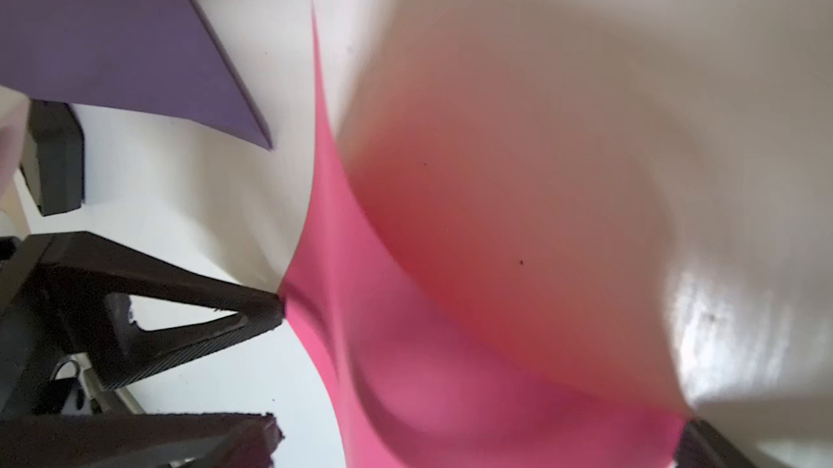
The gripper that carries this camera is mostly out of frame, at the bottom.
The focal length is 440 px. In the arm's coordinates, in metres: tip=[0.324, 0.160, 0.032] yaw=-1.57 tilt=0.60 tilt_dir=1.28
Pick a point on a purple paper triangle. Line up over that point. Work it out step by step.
Purple paper triangle: at (96, 6)
Going straight down, the gripper lands at: (524, 380)
Offset right in the image ≈ -0.200 m
Offset up in the image ≈ 0.095 m
Image right, in the arm's axes = (cos(yaw), sin(yaw)) = (cos(-1.57), sin(-1.57)) = (0.001, -1.000)
Image up, in the arm's axes = (-sin(yaw), cos(yaw)) = (1.000, 0.001)
Move = offset right × image right + offset up × image up = -0.200 × (0.001, -1.000) + 0.095 × (1.000, 0.001) = (0.095, 0.200) m
Goal = tip + move = (0.324, 0.160) + (0.095, 0.200) = (0.419, 0.360) m
Distance to move = √(0.095² + 0.200²) = 0.221 m
Lined up before moving (within 0.02 m)? 0.221 ≥ 0.02, so no
